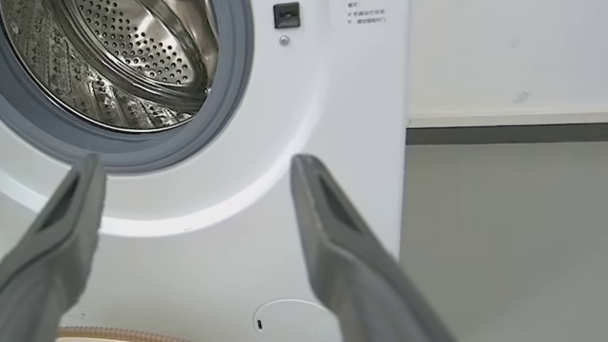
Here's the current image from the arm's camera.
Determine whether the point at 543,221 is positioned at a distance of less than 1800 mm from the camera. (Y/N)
Y
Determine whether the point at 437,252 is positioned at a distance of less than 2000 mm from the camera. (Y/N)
Y
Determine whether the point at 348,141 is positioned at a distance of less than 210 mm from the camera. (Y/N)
N
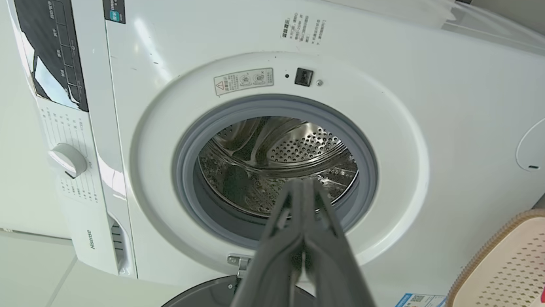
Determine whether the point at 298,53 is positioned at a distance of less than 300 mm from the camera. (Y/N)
N
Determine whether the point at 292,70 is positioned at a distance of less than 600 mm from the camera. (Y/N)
Y
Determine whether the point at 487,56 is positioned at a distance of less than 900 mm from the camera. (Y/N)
Y
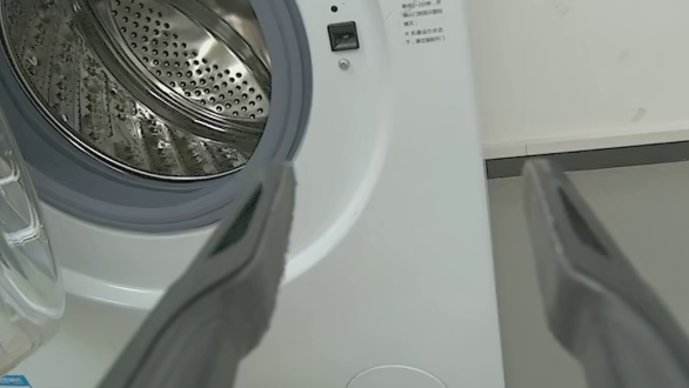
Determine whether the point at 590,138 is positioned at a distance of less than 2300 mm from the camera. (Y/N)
Y
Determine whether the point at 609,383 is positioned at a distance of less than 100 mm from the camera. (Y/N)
Y
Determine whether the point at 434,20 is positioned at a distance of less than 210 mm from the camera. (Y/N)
N
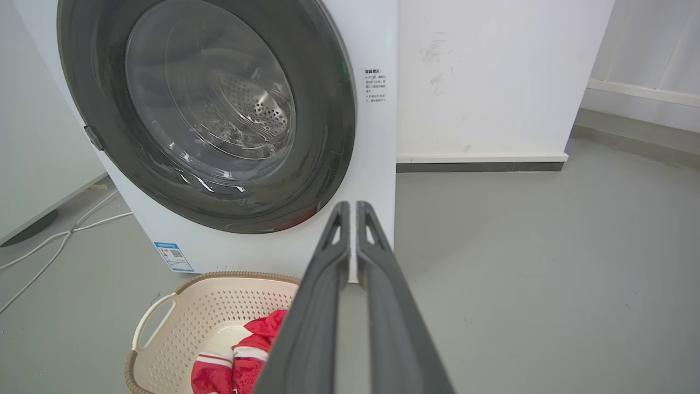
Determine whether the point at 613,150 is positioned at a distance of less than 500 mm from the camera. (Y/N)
N
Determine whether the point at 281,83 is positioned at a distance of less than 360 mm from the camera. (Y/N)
N
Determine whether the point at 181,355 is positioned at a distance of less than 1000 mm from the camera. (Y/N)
Y
